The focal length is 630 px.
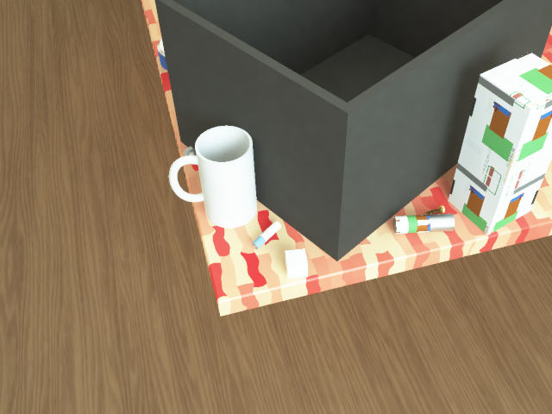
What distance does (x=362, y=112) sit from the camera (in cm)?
58.8

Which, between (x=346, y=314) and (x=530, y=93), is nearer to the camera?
(x=530, y=93)

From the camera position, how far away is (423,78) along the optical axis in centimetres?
64.0

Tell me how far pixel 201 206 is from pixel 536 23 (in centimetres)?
47.5

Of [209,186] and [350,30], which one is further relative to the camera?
[350,30]

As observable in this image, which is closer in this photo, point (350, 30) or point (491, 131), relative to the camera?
point (491, 131)

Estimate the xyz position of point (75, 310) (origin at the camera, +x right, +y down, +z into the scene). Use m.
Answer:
(-0.478, 0.248, 1.492)

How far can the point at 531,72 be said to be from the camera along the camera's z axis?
2.133 ft

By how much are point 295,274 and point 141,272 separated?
928 millimetres

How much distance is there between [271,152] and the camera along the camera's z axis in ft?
2.333

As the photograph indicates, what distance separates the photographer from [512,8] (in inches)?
27.54

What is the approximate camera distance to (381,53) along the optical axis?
1012mm

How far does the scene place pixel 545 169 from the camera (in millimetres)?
722

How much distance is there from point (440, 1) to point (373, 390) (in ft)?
2.659

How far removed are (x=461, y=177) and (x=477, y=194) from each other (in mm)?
29

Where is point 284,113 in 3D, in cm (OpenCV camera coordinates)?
(0.8, -9.7, 64.9)

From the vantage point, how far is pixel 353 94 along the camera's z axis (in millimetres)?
942

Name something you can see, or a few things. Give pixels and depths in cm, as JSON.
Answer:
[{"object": "mug", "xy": [222, 178], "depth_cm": 70.9}, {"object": "cube", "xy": [296, 263], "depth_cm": 70.3}, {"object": "battery", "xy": [266, 235], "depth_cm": 75.0}]
